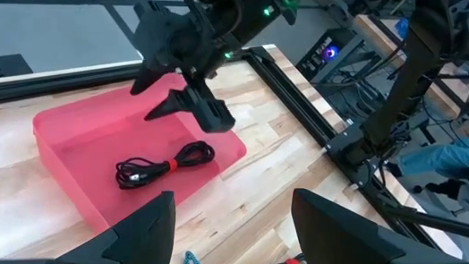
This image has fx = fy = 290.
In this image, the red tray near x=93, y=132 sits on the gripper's left.
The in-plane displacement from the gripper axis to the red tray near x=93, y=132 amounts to 0.18 m to the left and 0.06 m down.
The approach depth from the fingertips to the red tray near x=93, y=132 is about 0.32 m.
